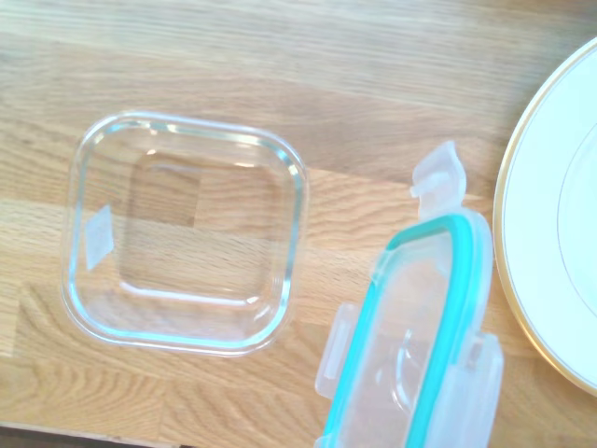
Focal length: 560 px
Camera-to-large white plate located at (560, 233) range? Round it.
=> Roughly 36 cm.
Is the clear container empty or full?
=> Empty
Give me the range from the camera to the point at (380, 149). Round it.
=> It's 36 cm away.
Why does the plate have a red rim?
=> The plate's rim is not red; it is gold.
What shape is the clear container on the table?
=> It is square with rounded corners.
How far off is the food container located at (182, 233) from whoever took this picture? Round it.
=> Close to 36 cm.
